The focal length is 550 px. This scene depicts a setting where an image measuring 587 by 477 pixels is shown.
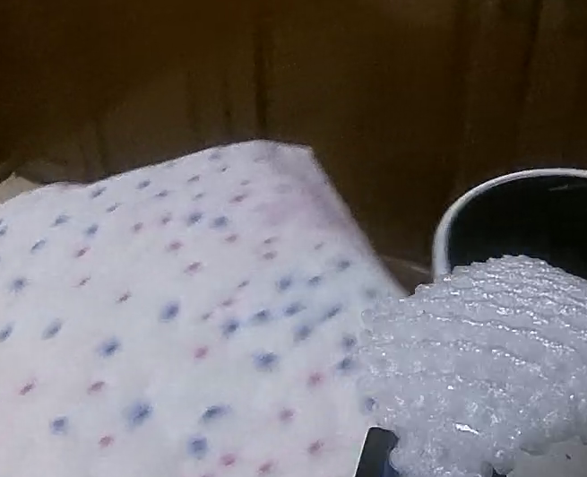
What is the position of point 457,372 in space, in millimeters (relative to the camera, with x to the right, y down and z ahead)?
(31, 25, 99)

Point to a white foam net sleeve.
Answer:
(523, 370)

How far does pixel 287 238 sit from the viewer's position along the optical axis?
13.41 inches

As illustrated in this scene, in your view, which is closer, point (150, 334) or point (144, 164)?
point (150, 334)

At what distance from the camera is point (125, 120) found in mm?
1074

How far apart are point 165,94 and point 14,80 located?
1.836ft

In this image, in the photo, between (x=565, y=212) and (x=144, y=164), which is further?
(x=144, y=164)

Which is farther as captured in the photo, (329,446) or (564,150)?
(564,150)

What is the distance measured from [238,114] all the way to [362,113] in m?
0.231

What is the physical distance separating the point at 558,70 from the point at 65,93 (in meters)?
1.001

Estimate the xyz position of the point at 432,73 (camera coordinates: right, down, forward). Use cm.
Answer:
(16.9, -21.4, 67.4)

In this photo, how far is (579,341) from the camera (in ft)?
0.331

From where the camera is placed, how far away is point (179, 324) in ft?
0.956

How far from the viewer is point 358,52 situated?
0.719 m

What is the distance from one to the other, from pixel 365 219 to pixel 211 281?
1.929ft

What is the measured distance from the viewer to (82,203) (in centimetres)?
39.4

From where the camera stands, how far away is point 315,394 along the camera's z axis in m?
0.246

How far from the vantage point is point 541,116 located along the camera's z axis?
0.622m
